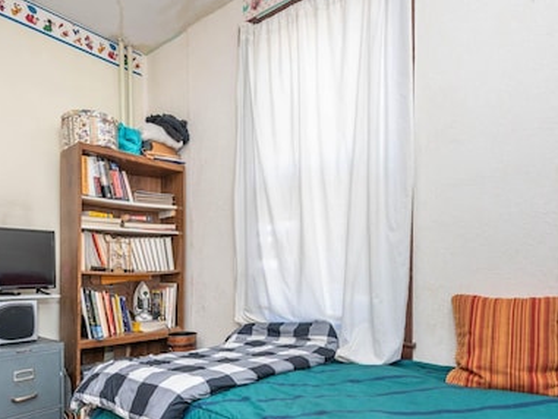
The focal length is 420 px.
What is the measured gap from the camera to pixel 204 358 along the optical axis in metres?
1.70

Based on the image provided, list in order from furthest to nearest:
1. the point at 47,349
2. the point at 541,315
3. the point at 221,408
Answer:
the point at 47,349, the point at 541,315, the point at 221,408

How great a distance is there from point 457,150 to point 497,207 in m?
0.28

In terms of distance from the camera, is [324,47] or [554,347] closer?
[554,347]

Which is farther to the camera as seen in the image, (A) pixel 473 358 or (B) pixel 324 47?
(B) pixel 324 47

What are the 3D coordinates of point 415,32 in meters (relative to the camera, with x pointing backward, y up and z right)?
(-1.93, 0.76, 0.59)

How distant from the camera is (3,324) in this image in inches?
80.0

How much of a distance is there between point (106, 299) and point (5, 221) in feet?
2.36

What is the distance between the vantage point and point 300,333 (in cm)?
203

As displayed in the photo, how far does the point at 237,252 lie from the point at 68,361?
1167 millimetres

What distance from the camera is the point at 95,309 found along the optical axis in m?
2.39

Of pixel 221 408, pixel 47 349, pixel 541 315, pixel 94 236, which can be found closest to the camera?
pixel 221 408

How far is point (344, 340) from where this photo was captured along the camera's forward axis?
1919 millimetres

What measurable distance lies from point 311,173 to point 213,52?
47.0 inches

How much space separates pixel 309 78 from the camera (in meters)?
2.22

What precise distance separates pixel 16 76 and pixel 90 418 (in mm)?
2037

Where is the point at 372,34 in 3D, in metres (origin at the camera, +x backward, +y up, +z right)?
(-1.99, 0.78, 0.42)

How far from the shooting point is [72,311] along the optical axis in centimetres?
234

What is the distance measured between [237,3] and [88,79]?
3.67 ft

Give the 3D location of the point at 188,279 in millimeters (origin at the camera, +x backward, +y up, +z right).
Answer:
(-2814, -480, -623)

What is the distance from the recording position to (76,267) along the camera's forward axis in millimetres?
2329

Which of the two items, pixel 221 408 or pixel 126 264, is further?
pixel 126 264

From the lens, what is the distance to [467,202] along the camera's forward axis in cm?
172
